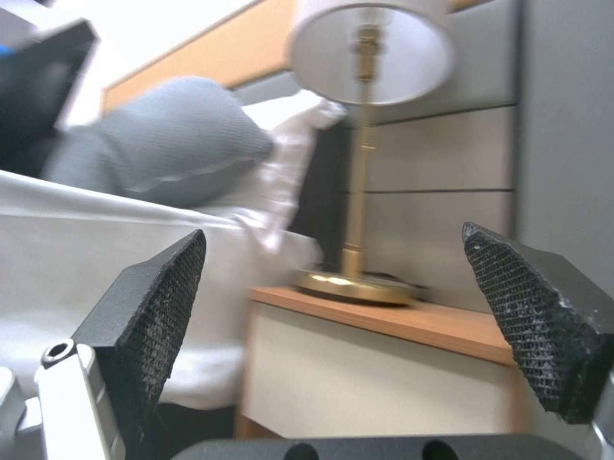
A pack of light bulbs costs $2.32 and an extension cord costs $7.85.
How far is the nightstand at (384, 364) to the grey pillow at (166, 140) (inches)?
A straight line from the nightstand at (384, 364) to the grey pillow at (166, 140) would be 18.3 inches long.
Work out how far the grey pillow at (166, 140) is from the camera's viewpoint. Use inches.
The distance from the camera to the grey pillow at (166, 140) is 22.0 inches.
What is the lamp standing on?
The nightstand
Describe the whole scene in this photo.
The photo shows a bedside area, with a gold-coloured lamp standing on a nightstand beside a bed with pale bedding and pillows. Behind them is a panelled grey and beige wall. Dark, textured gripper fingers reach in from the left and right edges.
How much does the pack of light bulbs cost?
The pack of light bulbs costs $2.32.
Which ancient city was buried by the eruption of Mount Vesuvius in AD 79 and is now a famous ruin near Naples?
Pompeii
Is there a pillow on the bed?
Yes, there is.
